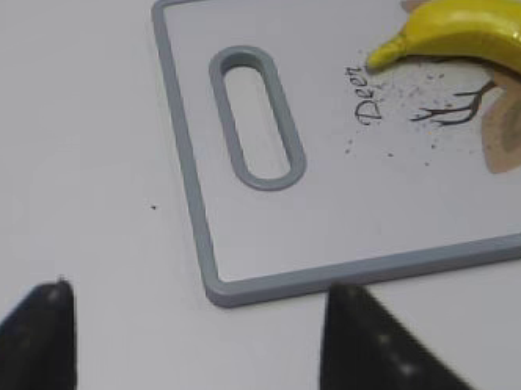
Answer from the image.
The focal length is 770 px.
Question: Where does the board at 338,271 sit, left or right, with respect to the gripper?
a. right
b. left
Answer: a

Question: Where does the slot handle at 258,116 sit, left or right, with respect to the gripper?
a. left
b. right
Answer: b

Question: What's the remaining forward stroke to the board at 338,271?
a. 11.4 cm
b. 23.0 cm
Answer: b

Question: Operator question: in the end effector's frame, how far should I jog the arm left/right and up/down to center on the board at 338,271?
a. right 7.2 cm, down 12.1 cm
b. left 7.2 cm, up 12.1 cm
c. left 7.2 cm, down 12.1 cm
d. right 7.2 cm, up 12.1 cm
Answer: a

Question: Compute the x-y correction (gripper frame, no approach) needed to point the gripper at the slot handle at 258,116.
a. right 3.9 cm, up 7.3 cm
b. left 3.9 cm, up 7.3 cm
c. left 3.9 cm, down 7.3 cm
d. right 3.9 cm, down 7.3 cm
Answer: d

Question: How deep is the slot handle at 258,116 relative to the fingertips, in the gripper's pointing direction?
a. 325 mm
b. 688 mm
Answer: a

